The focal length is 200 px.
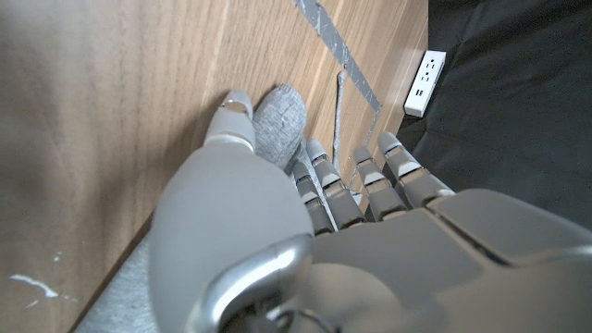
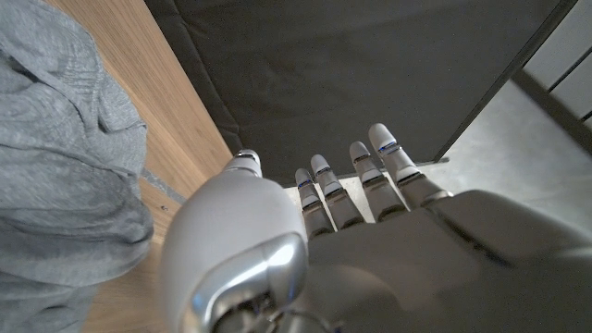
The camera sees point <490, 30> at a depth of 16.6 in.
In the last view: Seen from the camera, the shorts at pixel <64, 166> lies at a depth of 7.7 in.
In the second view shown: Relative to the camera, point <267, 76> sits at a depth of 18.5 in.
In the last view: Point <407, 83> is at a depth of 20.3 in.
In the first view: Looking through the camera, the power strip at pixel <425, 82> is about 20.8 in away.
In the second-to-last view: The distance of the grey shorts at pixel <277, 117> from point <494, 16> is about 26.5 in.
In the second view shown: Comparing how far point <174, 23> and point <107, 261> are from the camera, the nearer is point <107, 261>.
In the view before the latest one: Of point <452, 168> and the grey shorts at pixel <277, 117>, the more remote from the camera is point <452, 168>.
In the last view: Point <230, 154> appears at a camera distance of 27.3 in.
